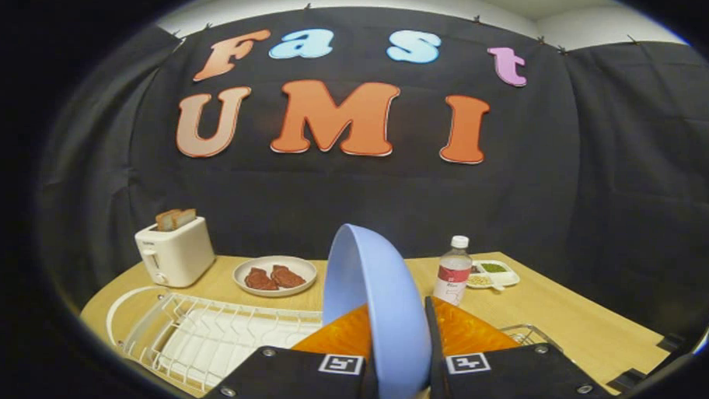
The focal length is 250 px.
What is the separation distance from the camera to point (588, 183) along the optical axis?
640 mm

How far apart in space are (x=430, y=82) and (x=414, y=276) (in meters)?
0.63

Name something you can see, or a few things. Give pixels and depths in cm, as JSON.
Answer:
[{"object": "dish rack", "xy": [205, 334], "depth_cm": 30.1}, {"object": "desk", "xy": [578, 319], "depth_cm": 29.8}]

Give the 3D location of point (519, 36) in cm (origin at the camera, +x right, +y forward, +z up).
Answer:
(58.0, 62.0, 74.1)

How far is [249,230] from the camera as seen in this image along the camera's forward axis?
702mm

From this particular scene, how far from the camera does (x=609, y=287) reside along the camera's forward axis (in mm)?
521

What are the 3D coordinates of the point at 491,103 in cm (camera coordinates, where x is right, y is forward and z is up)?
(41.6, 66.7, 35.7)

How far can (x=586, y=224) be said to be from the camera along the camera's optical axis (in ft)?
2.15

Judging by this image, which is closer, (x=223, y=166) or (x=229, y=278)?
(x=229, y=278)

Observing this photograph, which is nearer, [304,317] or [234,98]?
[304,317]

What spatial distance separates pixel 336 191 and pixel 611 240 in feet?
3.21

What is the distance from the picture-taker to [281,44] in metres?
0.62

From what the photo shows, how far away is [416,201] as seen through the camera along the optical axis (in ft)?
2.32

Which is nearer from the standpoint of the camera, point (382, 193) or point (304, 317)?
point (304, 317)

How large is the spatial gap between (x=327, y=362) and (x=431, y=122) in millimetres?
718

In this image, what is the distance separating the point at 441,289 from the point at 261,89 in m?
0.74

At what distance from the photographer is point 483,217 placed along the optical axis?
2.379 feet

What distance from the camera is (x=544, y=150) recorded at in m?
0.69
